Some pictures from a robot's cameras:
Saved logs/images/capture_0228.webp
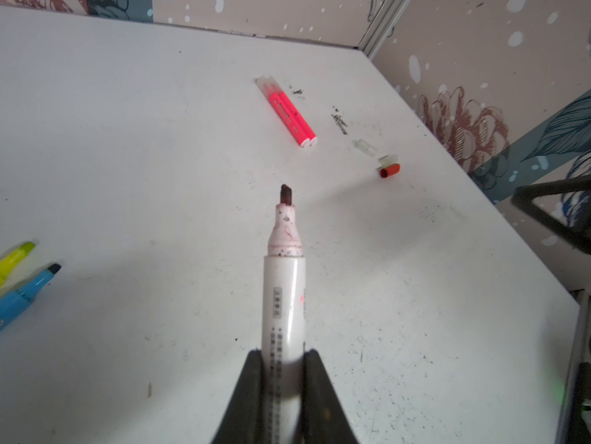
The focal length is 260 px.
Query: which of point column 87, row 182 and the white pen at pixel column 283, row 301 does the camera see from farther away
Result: point column 87, row 182
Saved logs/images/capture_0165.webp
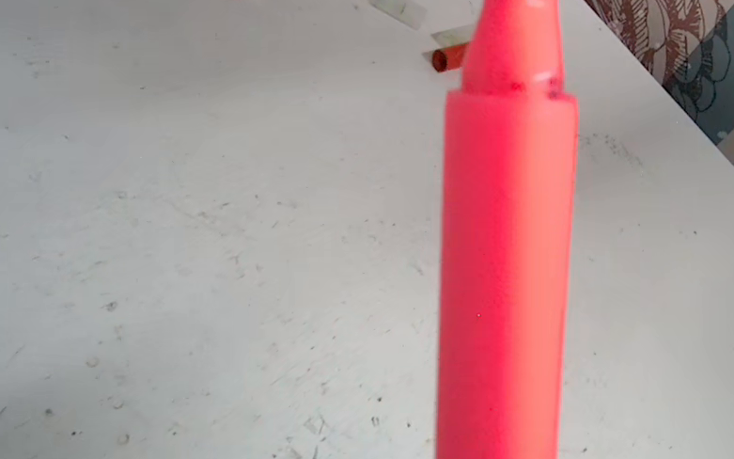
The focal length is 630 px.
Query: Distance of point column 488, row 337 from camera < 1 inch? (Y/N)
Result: N
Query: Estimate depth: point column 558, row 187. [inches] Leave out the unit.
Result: 2.5
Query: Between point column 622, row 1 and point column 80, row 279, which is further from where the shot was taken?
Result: point column 622, row 1
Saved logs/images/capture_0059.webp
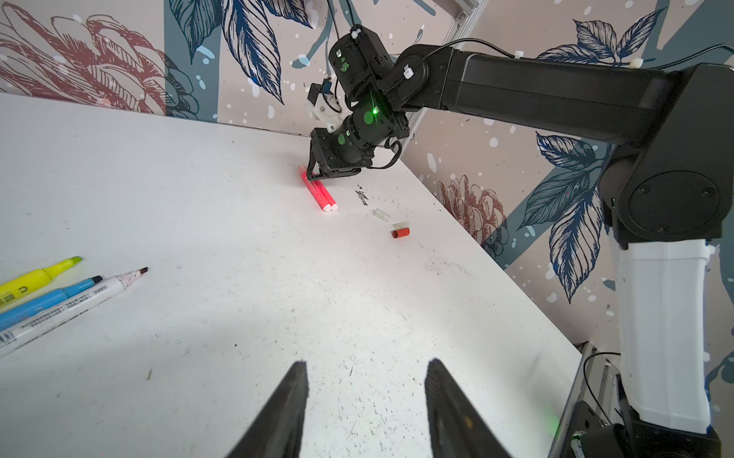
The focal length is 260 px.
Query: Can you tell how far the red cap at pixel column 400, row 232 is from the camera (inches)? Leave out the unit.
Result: 20.7
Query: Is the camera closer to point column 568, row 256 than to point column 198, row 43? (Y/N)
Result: N
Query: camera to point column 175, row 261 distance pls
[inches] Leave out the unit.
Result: 11.6
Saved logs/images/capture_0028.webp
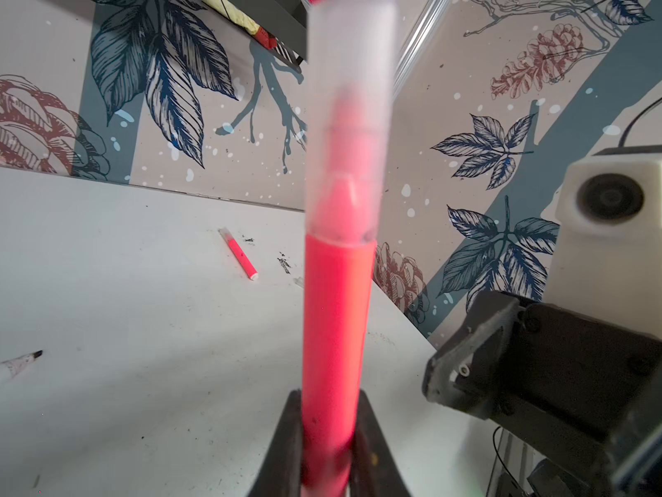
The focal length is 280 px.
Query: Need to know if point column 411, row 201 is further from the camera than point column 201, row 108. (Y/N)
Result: Y
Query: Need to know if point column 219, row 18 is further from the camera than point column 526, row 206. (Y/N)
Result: N
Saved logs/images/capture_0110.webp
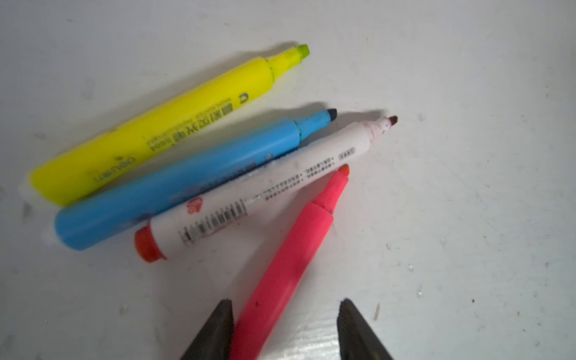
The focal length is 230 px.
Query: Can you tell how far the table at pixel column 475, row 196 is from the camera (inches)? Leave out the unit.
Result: 5.8
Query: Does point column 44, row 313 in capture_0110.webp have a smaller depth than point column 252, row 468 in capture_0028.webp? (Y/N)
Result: Y
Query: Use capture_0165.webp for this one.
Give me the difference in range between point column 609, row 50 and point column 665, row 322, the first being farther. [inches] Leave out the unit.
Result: 7.5
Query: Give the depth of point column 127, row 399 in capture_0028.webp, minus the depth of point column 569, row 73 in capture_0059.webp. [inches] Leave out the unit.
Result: 1.6
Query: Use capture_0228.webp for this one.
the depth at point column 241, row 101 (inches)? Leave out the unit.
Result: 14.6
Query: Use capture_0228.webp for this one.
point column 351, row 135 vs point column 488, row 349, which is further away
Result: point column 351, row 135
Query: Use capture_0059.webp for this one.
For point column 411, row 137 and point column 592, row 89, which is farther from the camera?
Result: point column 411, row 137
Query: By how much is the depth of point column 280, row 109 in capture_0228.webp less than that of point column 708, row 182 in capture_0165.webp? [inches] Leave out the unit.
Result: 5.4
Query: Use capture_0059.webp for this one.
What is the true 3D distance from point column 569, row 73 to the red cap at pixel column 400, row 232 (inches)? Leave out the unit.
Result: 13.7
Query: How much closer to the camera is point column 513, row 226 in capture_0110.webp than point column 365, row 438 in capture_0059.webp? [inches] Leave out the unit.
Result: 4.0
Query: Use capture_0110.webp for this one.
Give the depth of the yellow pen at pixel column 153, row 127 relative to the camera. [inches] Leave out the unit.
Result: 3.5
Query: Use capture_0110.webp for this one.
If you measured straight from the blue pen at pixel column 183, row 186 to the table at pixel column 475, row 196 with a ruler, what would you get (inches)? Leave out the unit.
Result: 6.6
